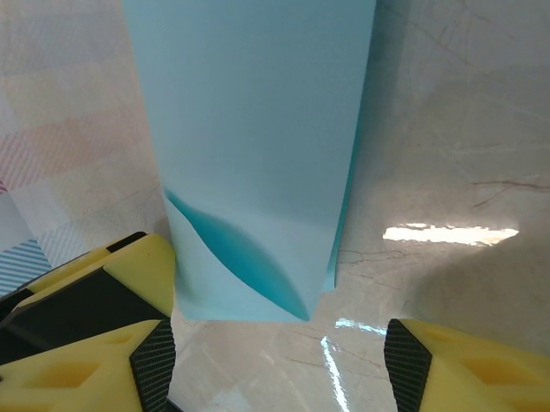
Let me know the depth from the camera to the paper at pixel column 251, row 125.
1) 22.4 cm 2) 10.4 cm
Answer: 2
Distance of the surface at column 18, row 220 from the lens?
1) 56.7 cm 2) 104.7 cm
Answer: 1
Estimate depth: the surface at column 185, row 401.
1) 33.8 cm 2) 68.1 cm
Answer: 1
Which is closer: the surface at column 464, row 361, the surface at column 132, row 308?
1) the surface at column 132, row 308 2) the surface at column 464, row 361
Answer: 2
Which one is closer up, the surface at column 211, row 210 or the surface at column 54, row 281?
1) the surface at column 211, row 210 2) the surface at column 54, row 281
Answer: 1
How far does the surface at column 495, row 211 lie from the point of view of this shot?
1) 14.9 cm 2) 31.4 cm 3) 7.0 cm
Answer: 3
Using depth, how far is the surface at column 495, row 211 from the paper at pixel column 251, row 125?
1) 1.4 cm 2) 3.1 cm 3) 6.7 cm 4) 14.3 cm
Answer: 3
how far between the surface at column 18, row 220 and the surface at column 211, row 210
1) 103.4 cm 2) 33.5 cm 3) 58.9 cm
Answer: 3
